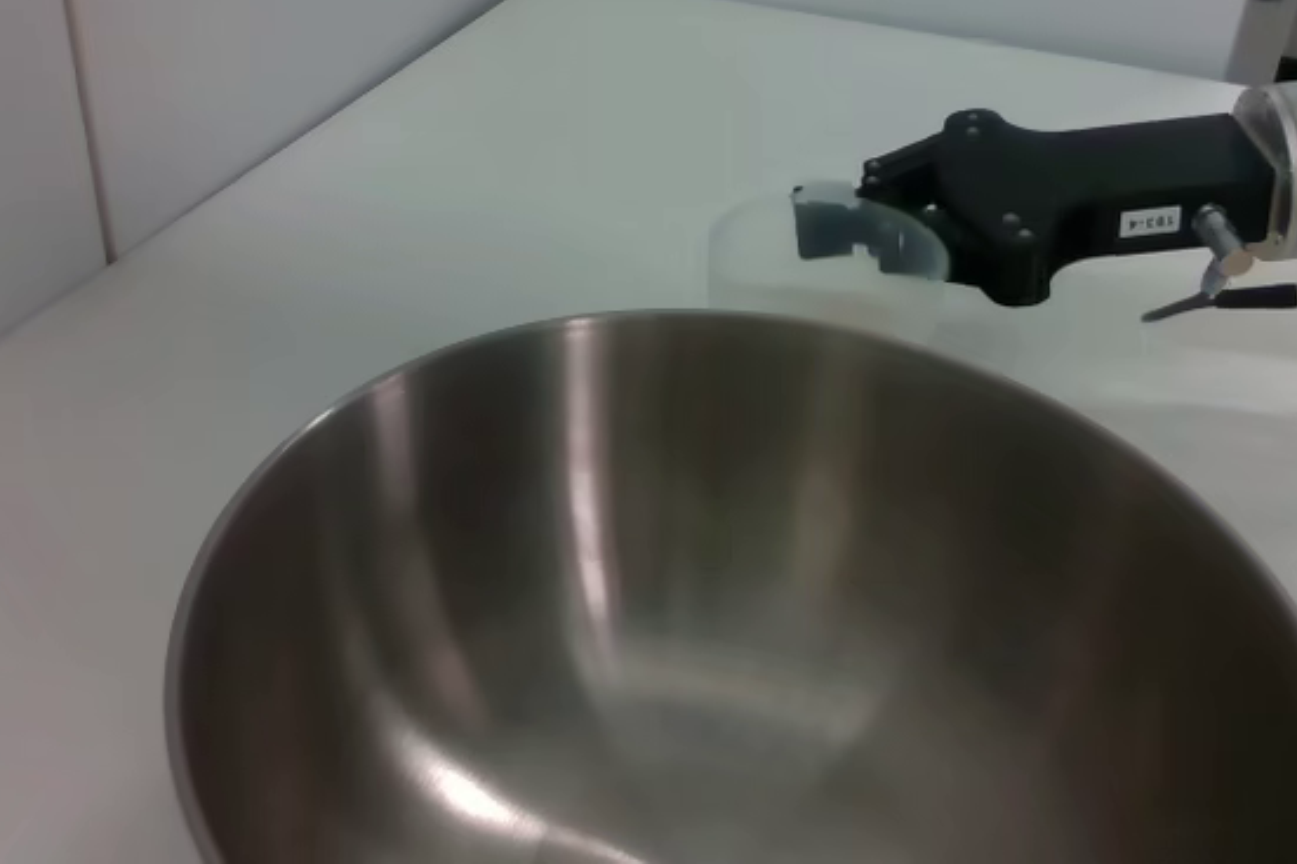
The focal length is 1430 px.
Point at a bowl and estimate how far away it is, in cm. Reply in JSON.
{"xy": [740, 608], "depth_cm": 38.5}
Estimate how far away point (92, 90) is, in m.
0.531
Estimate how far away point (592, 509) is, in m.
0.379
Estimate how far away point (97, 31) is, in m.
0.524
